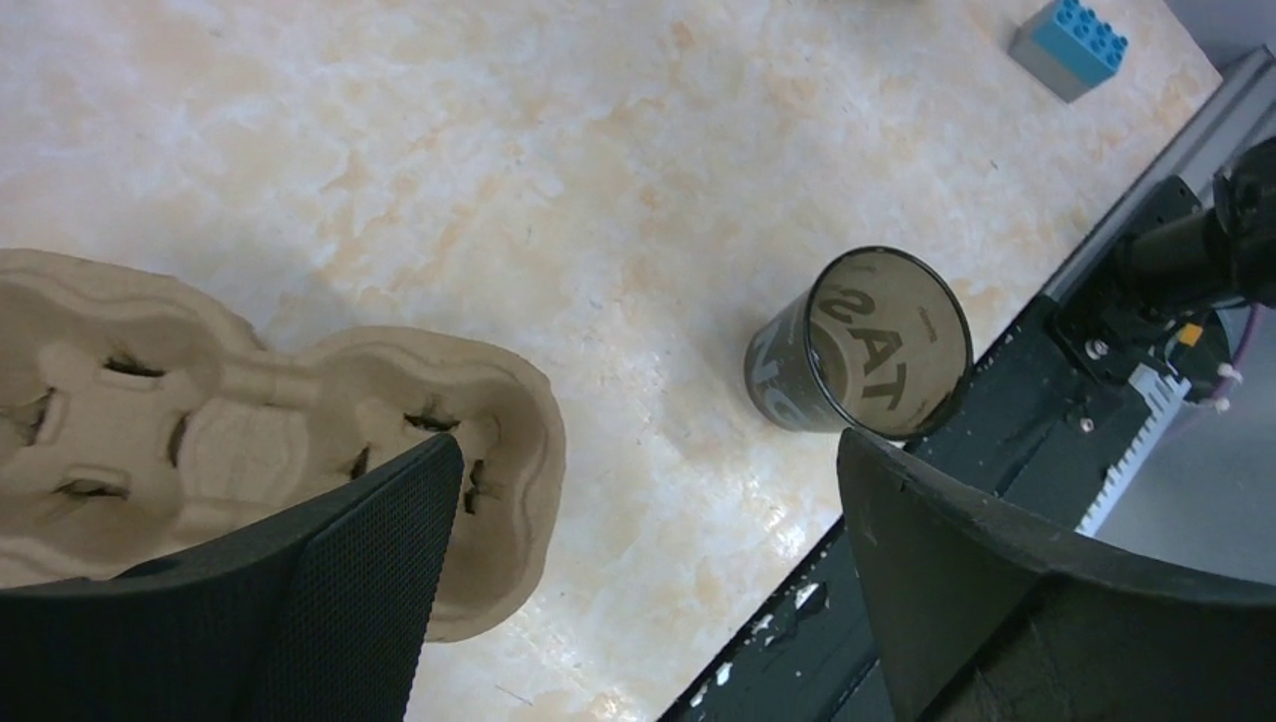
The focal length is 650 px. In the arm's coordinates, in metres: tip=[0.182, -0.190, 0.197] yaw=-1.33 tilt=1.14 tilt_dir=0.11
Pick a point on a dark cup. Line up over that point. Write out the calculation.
Dark cup: pixel (861, 357)
Where the gripper would land: (568, 480)
Error right in the picture ≈ 0.169 m
Error up in the picture ≈ 0.076 m
Picture right, in the arm's axes = (cos(yaw), sin(yaw)) = (cos(-1.33), sin(-1.33)) = (0.238, -0.971)
Picture up, in the arm's axes = (-sin(yaw), cos(yaw)) = (0.971, 0.238)
Move = error right * picture right + error up * picture up = 0.169 * (0.238, -0.971) + 0.076 * (0.971, 0.238) = (0.114, -0.146) m
Goal = tip + move = (0.182, -0.190) + (0.114, -0.146) = (0.296, -0.336) m
Distance to move = sqrt(0.114^2 + (-0.146)^2) = 0.185 m
Lined up before moving (within 0.02 m)? 0.185 >= 0.02, so no
